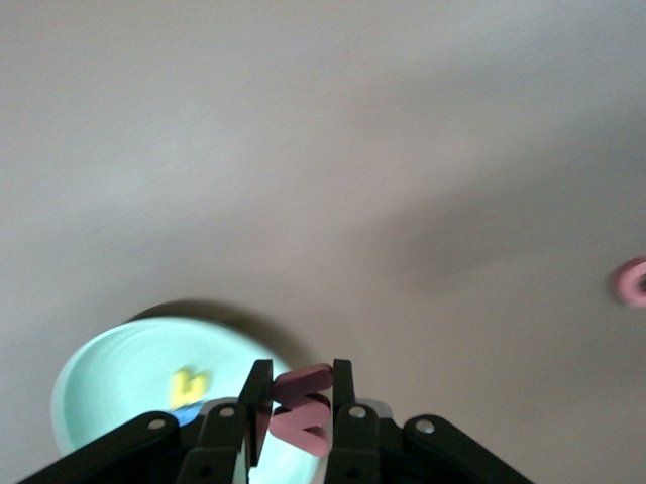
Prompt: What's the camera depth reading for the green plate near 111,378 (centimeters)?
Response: The camera sees the green plate near 111,378 at a depth of 30.6 centimeters.

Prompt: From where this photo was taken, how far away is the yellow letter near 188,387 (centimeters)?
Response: The camera's distance to the yellow letter near 188,387 comes out to 30.0 centimeters.

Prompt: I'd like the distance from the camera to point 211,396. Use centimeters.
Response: From where the picture was taken, point 211,396 is about 30.6 centimeters away.

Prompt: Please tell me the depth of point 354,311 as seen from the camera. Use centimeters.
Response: The camera sees point 354,311 at a depth of 28.1 centimeters.

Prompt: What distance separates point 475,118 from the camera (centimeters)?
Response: Point 475,118 lies at roughly 23.7 centimeters from the camera.

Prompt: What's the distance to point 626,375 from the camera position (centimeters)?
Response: Along the camera's viewing axis, point 626,375 is 28.3 centimeters out.

